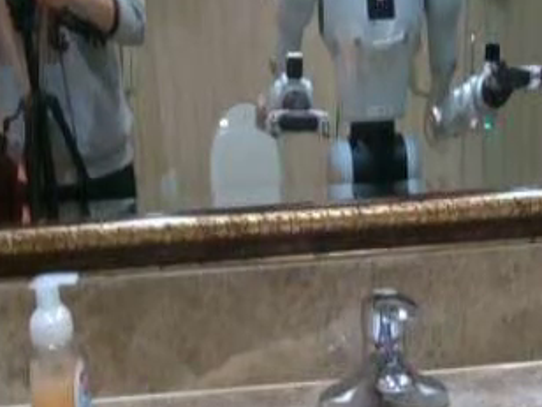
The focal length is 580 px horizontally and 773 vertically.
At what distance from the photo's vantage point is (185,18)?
2735 mm

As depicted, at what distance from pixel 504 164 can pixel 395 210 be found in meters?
2.136

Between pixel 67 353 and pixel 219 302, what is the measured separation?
0.535 ft

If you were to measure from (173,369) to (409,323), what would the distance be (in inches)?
11.38

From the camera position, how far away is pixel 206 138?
2777mm

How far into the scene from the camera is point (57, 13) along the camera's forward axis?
1.480m

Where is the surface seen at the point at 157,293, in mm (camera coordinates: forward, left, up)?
(649, 126, -77)

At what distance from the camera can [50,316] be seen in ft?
1.835

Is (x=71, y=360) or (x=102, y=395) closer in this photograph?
(x=71, y=360)

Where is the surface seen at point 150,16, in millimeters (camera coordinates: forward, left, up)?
(2696, 535, 627)

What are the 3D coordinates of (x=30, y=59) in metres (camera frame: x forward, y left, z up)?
(1.524, 0.600, 0.269)

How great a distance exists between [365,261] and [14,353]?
1.332ft

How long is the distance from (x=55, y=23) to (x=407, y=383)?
1.304 meters

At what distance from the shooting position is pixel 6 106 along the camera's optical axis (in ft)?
5.128

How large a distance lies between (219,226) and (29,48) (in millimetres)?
1090

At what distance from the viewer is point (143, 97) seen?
8.727 ft

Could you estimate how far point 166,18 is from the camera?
273.8cm

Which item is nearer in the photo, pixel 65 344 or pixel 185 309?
pixel 65 344

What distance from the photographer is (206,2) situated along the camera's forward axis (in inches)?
107.29

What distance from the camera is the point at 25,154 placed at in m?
1.563
